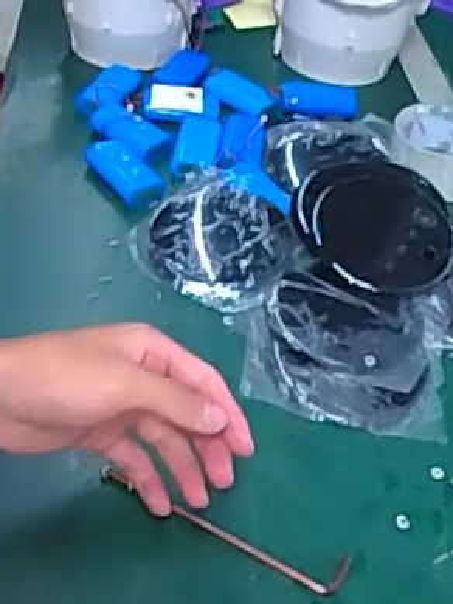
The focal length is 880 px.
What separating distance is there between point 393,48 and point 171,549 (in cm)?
56.9

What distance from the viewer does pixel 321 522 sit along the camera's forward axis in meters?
0.50

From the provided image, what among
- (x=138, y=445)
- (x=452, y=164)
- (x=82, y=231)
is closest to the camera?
(x=138, y=445)

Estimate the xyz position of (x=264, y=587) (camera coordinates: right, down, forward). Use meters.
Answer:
(0.019, 0.143, 0.466)

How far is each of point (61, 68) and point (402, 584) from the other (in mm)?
575

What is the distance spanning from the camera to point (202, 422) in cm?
43.3

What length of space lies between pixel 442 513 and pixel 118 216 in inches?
12.14

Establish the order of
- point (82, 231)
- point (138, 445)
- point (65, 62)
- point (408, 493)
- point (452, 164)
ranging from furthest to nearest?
point (65, 62), point (452, 164), point (82, 231), point (408, 493), point (138, 445)

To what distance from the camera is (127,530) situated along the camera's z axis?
0.49m

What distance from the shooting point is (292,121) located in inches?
30.65

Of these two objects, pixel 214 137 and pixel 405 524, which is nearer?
pixel 405 524

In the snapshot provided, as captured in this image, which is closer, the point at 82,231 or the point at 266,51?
the point at 82,231

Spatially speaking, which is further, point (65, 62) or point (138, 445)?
point (65, 62)

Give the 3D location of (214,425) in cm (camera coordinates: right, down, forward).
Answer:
(-0.6, 5.9, 43.7)

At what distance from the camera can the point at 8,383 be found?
0.42 metres

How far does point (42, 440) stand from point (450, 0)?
83.1 centimetres

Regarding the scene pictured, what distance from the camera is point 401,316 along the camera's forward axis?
599 millimetres

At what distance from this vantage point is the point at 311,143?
0.74m

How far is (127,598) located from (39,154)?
39.1cm

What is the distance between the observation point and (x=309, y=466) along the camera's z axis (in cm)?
52.4

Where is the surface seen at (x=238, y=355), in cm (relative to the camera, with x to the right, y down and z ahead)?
(0.7, 3.3, 57.5)

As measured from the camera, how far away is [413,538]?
50.3cm
